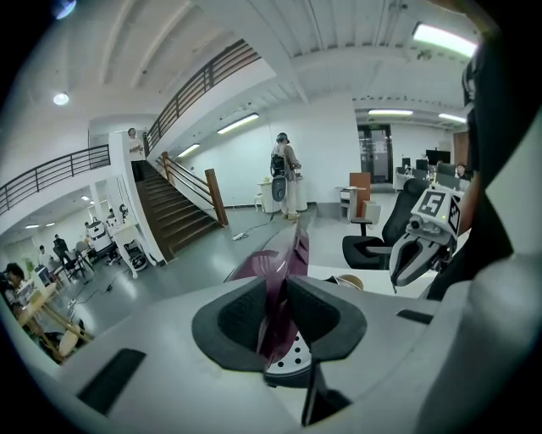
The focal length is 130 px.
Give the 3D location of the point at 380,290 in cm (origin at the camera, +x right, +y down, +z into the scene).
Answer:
(43.3, 30.8, 38.3)

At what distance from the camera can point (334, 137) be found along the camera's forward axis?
2.313 meters

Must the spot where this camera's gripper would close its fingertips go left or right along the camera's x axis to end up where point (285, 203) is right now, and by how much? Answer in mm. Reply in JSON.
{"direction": "right", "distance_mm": 217}

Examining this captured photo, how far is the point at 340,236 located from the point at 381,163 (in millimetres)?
3571

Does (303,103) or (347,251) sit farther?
(303,103)

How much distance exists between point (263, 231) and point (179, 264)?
1454 millimetres

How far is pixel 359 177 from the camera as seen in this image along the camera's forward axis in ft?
7.651

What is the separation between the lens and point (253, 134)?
9.748 feet

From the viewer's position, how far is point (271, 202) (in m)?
2.971

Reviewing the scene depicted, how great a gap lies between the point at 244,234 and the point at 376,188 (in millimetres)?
4329

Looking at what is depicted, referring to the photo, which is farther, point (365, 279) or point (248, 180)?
point (248, 180)

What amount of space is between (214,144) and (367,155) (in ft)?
16.512

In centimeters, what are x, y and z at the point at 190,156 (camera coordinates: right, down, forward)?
(-325.7, -226.8, 416.0)

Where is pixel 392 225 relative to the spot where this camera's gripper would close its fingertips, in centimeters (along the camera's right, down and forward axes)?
(120.3, 5.2, 91.6)

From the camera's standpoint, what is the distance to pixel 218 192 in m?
2.587

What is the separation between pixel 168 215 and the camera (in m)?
2.294

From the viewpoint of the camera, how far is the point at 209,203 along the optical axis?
2711 millimetres

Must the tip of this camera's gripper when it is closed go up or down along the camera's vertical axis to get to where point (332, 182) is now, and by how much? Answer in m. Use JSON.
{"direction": "up", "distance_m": 0.778}

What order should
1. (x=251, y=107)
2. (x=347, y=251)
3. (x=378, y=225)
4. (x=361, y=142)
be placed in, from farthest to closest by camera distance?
(x=361, y=142) > (x=251, y=107) > (x=378, y=225) > (x=347, y=251)

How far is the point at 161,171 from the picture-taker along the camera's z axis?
3362mm

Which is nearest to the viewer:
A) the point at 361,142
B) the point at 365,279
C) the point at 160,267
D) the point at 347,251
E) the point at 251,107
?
the point at 365,279

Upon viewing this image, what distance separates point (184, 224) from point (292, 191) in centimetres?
234.4

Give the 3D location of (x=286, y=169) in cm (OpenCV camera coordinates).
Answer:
(21.9, -79.1, 216.5)

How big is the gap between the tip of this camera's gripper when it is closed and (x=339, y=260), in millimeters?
1678

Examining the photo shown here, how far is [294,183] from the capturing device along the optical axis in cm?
232.4

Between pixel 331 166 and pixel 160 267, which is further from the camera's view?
pixel 331 166

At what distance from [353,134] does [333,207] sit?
1650 mm
